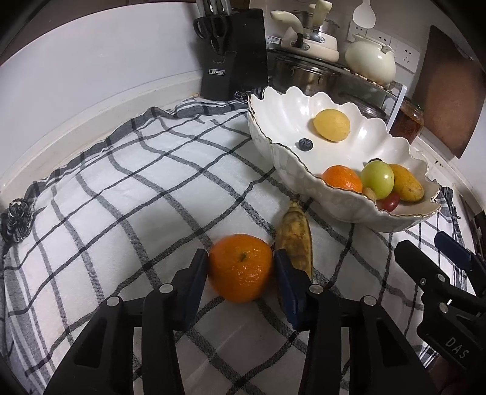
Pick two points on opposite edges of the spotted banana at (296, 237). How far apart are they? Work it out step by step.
Actual span ~ 2.9 cm
Opposite edges: (274, 239), (311, 237)
Span in the image = sqrt((311 - 274)**2 + (239 - 237)**2) = 37 px
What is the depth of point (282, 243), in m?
0.135
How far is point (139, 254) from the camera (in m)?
0.140
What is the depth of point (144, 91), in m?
0.285
